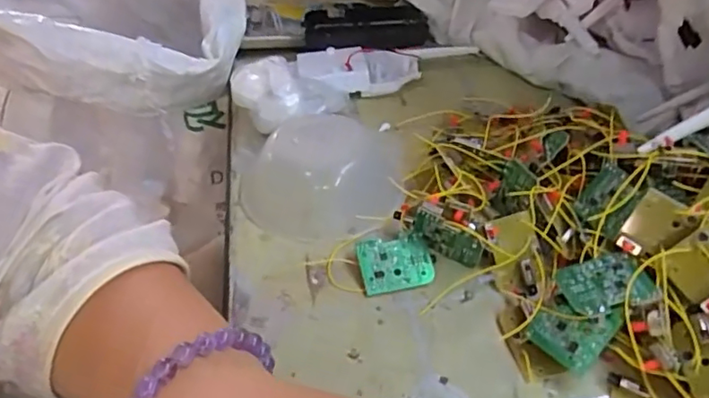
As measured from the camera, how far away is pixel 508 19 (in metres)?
0.507

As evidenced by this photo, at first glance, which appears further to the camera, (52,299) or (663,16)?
(663,16)

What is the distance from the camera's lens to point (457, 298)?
33.1 cm

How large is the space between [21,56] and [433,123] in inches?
13.40

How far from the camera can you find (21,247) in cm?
28.2

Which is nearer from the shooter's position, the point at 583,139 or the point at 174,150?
the point at 583,139

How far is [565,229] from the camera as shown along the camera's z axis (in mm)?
339

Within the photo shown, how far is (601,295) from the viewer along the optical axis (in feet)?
0.932

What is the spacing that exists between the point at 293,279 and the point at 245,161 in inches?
5.03

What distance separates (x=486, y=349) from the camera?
0.307 metres

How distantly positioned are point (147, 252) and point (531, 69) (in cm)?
35.7

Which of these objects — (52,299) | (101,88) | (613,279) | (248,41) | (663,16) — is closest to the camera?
(52,299)

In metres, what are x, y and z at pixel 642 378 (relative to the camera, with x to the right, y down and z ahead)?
(0.141, 0.088, 0.282)

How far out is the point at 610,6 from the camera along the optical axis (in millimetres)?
468

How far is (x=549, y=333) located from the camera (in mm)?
294

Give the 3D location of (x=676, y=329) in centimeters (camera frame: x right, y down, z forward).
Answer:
(16.2, 6.6, 28.8)

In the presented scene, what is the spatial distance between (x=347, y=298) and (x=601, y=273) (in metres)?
0.138

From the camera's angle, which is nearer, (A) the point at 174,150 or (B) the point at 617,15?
(B) the point at 617,15

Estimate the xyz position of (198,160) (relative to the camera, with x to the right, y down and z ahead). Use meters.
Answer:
(-0.148, -0.037, 0.545)

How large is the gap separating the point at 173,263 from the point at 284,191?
0.357 feet

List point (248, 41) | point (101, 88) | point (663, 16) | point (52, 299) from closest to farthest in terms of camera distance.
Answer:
1. point (52, 299)
2. point (663, 16)
3. point (101, 88)
4. point (248, 41)

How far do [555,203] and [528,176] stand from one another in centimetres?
2.3

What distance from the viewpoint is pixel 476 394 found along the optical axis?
291 mm
